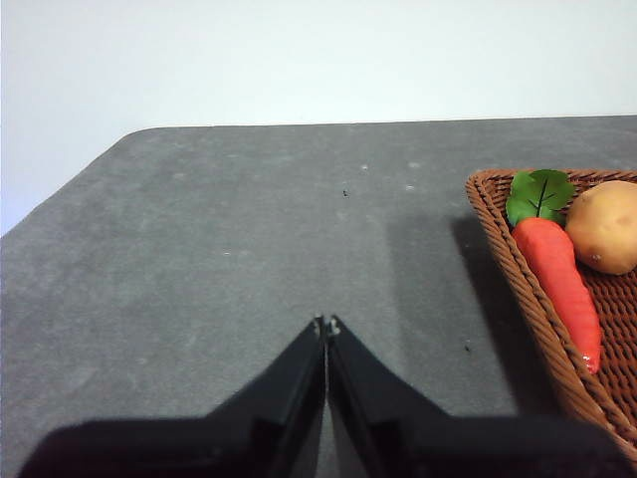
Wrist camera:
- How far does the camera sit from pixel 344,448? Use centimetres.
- Close to 9.8 centimetres.
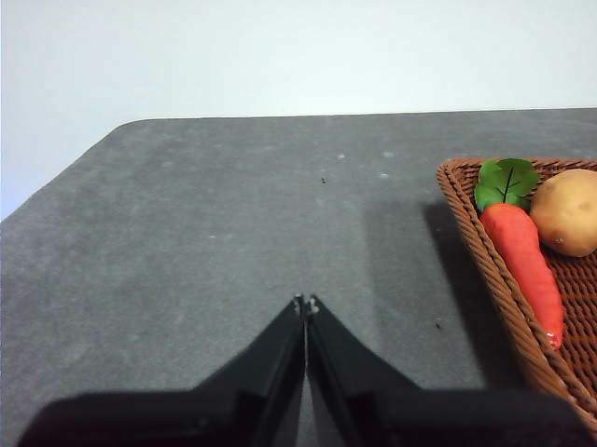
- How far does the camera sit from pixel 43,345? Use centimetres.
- Close to 28.4 centimetres.
